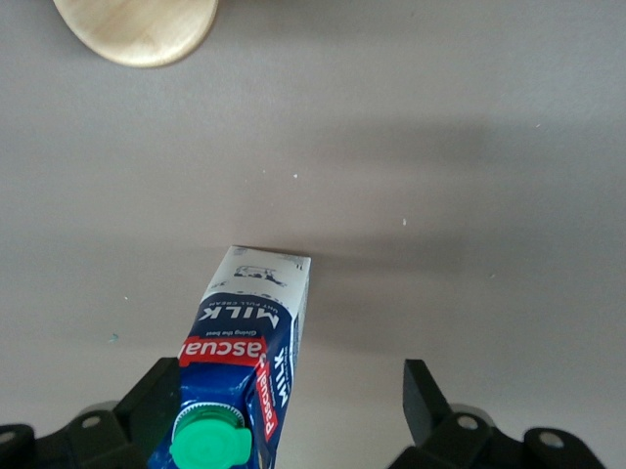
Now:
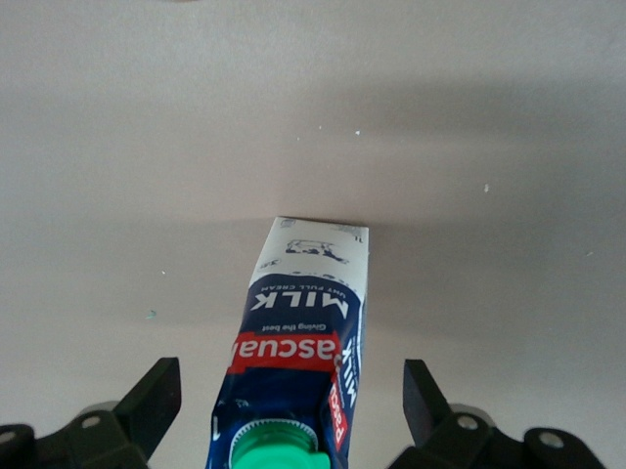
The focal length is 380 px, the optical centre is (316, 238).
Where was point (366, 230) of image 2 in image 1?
[308, 259]
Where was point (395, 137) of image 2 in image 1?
[327, 179]
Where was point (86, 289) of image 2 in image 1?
[51, 316]
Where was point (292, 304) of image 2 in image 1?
[233, 316]
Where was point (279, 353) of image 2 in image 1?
[217, 352]
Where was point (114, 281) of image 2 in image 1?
[79, 308]
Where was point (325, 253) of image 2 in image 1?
[267, 277]
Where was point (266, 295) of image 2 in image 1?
[212, 309]
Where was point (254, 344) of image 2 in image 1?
[198, 345]
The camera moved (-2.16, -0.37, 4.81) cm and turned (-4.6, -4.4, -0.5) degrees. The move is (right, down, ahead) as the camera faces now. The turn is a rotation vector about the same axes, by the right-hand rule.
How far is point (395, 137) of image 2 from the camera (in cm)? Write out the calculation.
Match in image 1: (327, 179)
Lens distortion: small
With the camera's turn undone = (327, 179) rotated by (4.6, 4.4, 0.5) degrees = (357, 147)
Disparity in x = 357 - 395 = -38 px
Pixels from centre = 357 - 316 = 41 px
Depth = (focal length × move right - pixels from centre × move ahead) / disparity = (380 × (-2.16) - 41 × 4.81) / (-38) = (-820.8 - 197.21) / (-38) = -1018.01 / (-38) = 26.8 cm
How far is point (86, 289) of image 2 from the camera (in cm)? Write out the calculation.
Match in image 1: (51, 316)
Lens distortion: small
With the camera's turn undone = (51, 316) rotated by (4.6, 4.4, 0.5) degrees = (95, 280)
Disparity in x = 95 - 86 = 9 px, too small to triangulate
Estimated depth ≈ 35.2 cm
